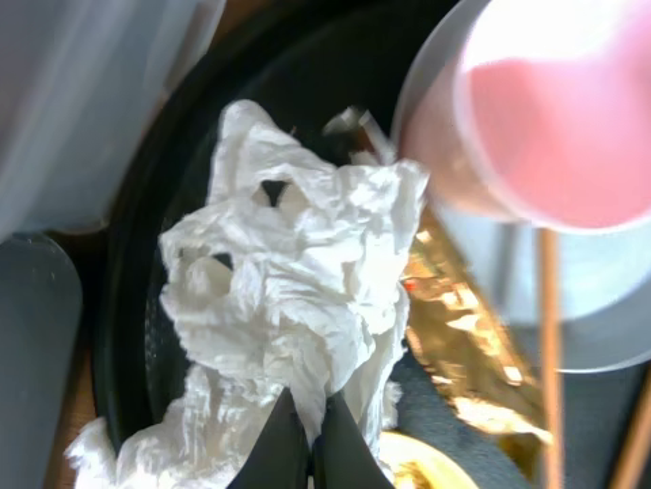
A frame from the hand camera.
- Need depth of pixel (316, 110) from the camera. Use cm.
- 19.7 centimetres
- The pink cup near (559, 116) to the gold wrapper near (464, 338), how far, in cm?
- 9.2 centimetres
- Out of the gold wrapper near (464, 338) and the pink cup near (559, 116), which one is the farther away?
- the gold wrapper
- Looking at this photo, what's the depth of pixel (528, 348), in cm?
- 20.3 centimetres
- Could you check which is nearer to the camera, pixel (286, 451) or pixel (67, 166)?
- pixel (286, 451)
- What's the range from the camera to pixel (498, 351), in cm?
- 18.7 centimetres
